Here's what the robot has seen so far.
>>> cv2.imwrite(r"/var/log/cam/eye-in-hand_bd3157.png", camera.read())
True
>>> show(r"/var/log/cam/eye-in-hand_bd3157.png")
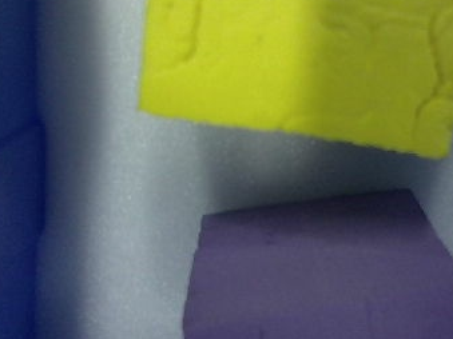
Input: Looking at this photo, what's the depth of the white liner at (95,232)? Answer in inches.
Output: 7 inches.
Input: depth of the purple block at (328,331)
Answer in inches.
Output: 5 inches.
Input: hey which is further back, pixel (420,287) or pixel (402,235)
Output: Pixel (402,235).
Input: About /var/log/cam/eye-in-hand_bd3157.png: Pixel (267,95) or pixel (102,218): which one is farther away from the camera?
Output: Pixel (102,218).
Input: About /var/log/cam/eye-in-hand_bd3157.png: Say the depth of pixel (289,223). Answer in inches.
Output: 6 inches.
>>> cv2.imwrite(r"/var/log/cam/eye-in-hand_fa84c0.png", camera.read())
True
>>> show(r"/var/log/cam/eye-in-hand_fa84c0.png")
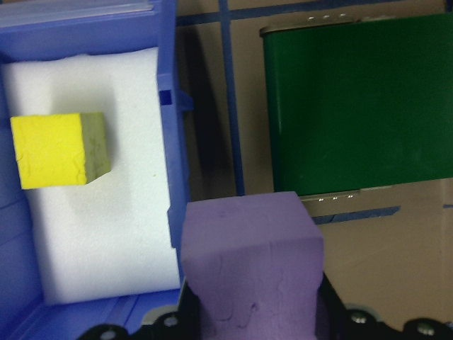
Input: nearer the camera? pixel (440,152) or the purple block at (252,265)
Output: The purple block at (252,265).
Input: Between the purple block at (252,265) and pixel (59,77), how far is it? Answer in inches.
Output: 12 inches.
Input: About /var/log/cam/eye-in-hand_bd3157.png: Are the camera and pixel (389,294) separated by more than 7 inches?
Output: No.
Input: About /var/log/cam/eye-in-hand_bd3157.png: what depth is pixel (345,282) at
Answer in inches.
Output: 5 inches.
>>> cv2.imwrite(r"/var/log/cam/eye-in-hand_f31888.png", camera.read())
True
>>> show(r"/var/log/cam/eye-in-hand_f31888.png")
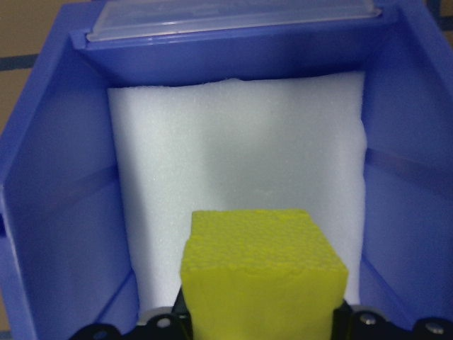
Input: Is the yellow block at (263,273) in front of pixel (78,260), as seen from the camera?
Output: Yes.
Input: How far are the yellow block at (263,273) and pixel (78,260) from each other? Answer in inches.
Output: 5 inches.
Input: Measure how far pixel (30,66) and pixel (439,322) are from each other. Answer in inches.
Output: 11 inches.
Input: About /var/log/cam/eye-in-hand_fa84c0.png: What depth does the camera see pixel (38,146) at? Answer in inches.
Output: 11 inches.
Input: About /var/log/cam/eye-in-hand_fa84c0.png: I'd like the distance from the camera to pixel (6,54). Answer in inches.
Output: 13 inches.
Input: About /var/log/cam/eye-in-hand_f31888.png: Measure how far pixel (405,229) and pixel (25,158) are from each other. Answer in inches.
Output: 8 inches.
